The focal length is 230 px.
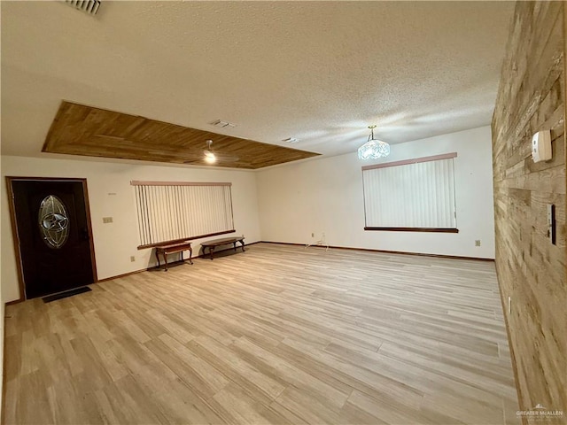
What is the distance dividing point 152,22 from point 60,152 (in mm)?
3844

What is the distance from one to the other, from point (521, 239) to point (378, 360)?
135 cm

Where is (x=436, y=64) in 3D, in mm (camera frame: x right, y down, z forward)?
(1240, -1205, 1876)

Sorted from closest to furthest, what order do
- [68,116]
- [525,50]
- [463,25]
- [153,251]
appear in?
[525,50], [463,25], [68,116], [153,251]

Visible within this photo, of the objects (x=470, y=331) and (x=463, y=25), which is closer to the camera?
(x=463, y=25)

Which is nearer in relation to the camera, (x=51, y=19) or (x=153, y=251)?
(x=51, y=19)

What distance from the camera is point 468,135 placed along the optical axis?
4.17 metres

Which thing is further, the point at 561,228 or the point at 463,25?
the point at 463,25

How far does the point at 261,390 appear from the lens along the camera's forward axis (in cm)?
169

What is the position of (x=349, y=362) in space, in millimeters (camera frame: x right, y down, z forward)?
(546, 1241, 1910)

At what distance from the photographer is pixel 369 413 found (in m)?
1.45

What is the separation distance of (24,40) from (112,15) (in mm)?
615

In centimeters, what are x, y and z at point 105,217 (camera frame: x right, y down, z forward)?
(-363, 10, 472)

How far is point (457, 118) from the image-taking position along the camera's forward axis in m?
3.38

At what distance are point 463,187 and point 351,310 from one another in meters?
3.36

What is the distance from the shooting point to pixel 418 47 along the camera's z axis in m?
1.64

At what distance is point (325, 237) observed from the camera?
6.36 meters

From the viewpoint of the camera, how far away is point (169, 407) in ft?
5.26

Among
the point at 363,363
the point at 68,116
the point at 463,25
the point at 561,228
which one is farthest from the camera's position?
the point at 68,116

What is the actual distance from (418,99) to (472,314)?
2403 millimetres

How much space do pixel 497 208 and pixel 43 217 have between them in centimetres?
708

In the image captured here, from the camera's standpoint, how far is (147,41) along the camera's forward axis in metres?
1.40

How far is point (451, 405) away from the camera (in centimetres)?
146
